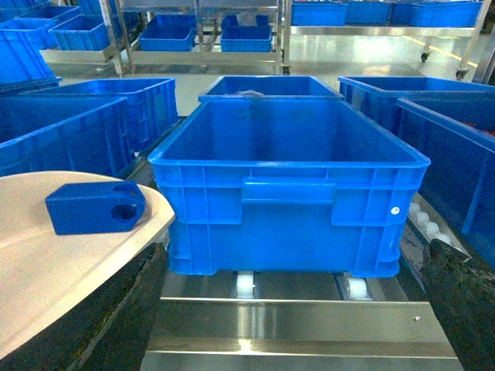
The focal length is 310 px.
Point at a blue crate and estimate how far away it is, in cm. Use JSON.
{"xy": [275, 185], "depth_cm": 32.9}
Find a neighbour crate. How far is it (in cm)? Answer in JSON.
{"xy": [441, 133], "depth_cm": 56.0}
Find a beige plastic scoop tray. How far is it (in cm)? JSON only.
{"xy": [50, 270], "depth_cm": 29.7}
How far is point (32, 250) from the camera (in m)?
0.316
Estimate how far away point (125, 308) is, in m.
0.075
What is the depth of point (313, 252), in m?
0.390
